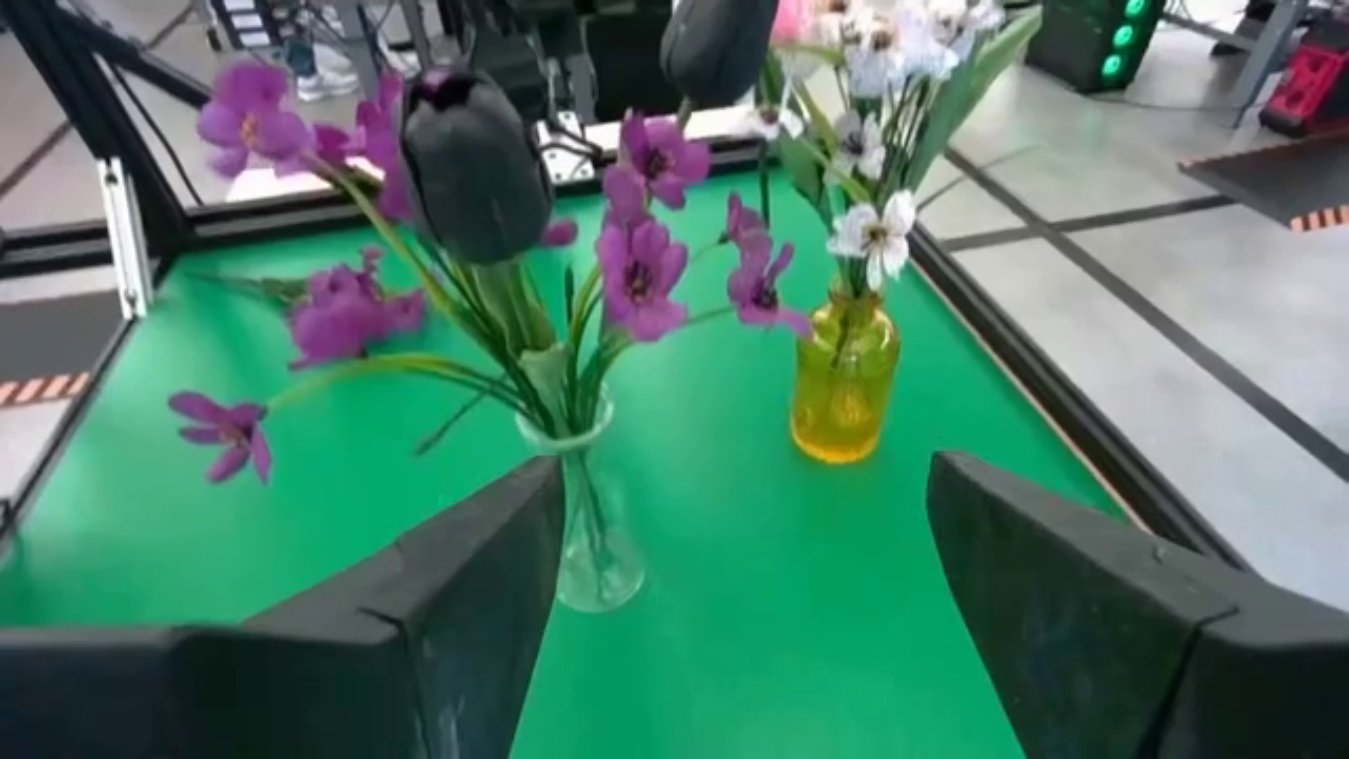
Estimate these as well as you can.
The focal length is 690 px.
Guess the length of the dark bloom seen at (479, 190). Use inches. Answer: Approximately 1.7 inches
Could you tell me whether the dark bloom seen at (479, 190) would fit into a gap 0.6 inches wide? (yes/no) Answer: No
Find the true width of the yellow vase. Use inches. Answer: Approximately 2.4 inches
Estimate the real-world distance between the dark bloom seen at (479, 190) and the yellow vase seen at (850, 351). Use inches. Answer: Approximately 12.3 inches
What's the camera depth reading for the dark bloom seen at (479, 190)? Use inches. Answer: Approximately 6.0 inches
